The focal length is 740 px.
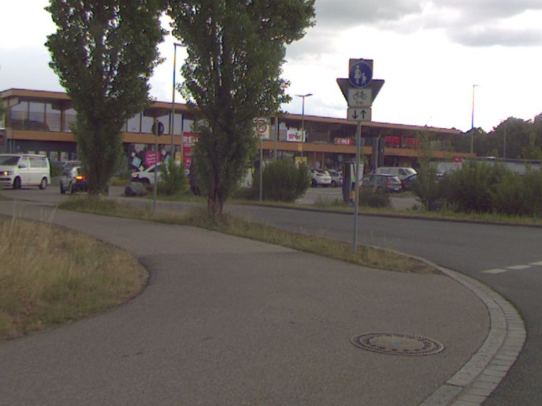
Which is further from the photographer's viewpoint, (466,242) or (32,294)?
(466,242)

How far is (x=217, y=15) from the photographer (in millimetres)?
16242

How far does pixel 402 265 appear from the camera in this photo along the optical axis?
11162 mm

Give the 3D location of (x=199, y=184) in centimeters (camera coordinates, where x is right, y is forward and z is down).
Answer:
(-174, 1778, -43)

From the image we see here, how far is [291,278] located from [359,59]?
180 inches

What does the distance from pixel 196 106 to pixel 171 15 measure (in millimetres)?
2101

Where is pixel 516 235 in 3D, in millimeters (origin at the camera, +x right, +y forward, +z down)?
(5320, 16108, 682)

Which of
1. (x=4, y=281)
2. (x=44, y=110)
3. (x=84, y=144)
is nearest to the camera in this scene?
(x=4, y=281)

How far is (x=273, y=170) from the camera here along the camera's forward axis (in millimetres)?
30246

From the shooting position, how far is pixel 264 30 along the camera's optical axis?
1714 cm

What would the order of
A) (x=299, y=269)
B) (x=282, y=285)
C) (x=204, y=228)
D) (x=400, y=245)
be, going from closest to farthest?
1. (x=282, y=285)
2. (x=299, y=269)
3. (x=400, y=245)
4. (x=204, y=228)

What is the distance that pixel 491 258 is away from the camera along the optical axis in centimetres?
1257

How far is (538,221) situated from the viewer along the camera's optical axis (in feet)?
68.1

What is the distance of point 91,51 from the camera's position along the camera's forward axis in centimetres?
2239

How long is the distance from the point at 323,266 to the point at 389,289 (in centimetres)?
183

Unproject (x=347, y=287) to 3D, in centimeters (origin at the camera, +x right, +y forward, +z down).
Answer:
(90, 880, 97)

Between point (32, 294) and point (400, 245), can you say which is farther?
point (400, 245)

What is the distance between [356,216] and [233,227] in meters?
6.75

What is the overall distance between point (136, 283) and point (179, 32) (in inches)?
372

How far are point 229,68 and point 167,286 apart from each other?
913cm

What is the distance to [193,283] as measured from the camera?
8.70 metres

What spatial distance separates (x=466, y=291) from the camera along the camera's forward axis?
29.6ft

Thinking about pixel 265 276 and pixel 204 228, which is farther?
pixel 204 228
